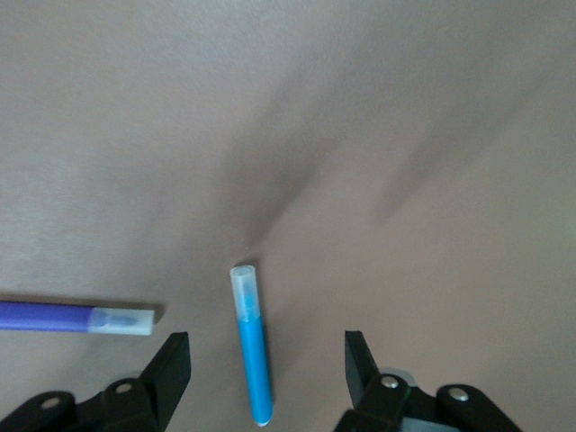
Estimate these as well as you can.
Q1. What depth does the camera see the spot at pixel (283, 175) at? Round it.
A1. ~0.21m

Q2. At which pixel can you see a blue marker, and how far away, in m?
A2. (252, 347), 0.23m

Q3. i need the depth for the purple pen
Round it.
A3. ~0.20m

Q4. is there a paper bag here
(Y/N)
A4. N

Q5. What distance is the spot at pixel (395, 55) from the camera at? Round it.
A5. ~0.19m

